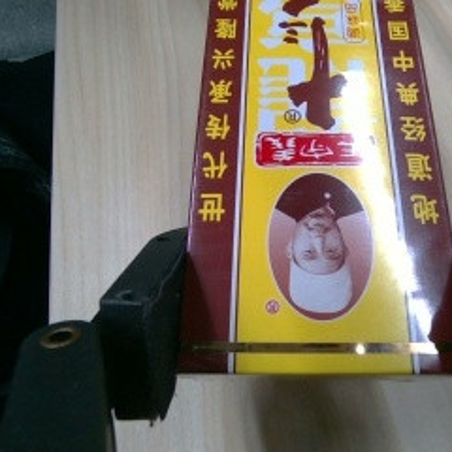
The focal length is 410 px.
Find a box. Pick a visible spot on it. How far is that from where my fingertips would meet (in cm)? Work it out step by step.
Where the fingertips would meet: pixel (306, 249), depth ≈ 11.2 cm
Box: pixel (321, 290), depth ≈ 8.1 cm
Forward = object depth - fingertip depth = 8.1 - 11.2 = -3.1 cm
Right of the fingertips ≈ 0.0 cm
Down from the fingertips ≈ 0.6 cm
Total distance = sqrt(forward^2 + right^2 + down^2) = sqrt((-3.1)^2 + 0.0^2 + 0.6^2) = 3.2 cm
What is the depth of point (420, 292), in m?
0.081
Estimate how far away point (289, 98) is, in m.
0.098
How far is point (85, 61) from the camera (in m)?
0.199
